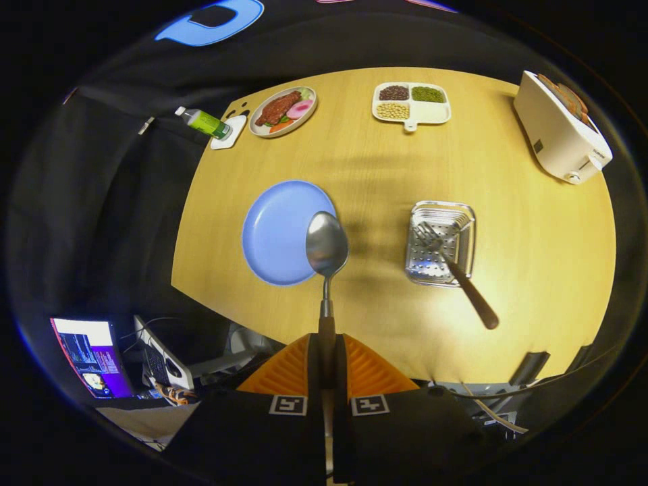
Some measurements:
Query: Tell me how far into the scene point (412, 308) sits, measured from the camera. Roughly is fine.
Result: 30 cm.
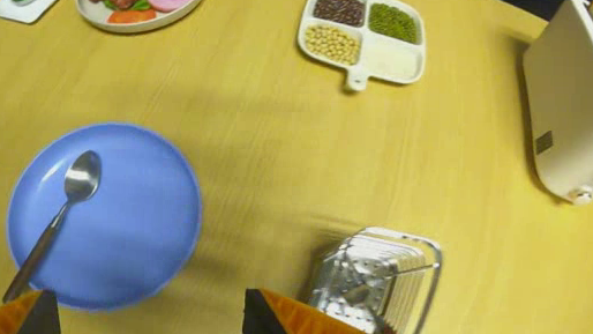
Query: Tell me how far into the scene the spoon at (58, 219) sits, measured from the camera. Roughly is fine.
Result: 31 cm.
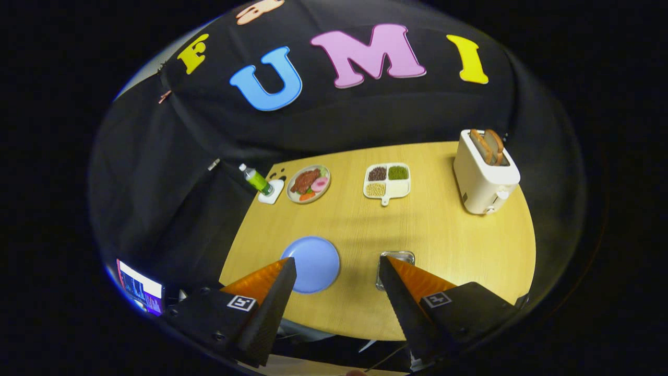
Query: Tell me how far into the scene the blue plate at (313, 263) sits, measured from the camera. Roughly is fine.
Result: 46 cm.
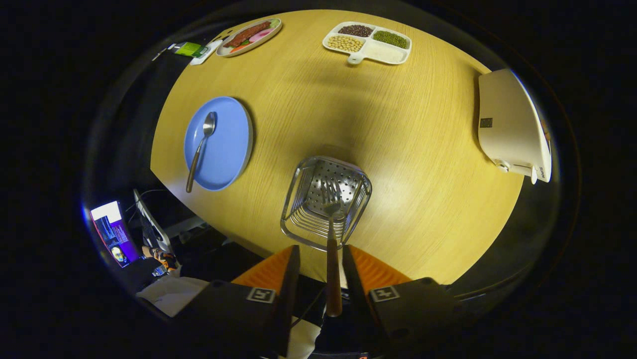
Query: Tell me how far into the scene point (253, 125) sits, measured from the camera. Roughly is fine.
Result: 26 cm.
